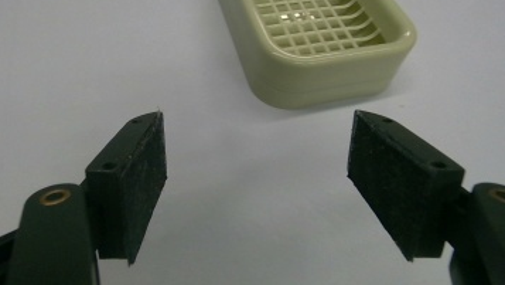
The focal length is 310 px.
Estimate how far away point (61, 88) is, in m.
0.165
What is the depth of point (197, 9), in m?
0.208
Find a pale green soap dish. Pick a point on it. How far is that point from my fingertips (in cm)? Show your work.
Where the fingertips would meet: pixel (252, 135), depth ≈ 11.4 cm
Pale green soap dish: pixel (323, 31), depth ≈ 17.6 cm
Ahead = object depth - fingertip depth = 17.6 - 11.4 = 6.2 cm
Right of the fingertips ≈ 4.6 cm
Down from the fingertips ≈ -5.5 cm
Distance = √(ahead² + right² + down²) = √(6.2² + 4.6² + (-5.5)²) = 9.5 cm
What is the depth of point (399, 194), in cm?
7.7
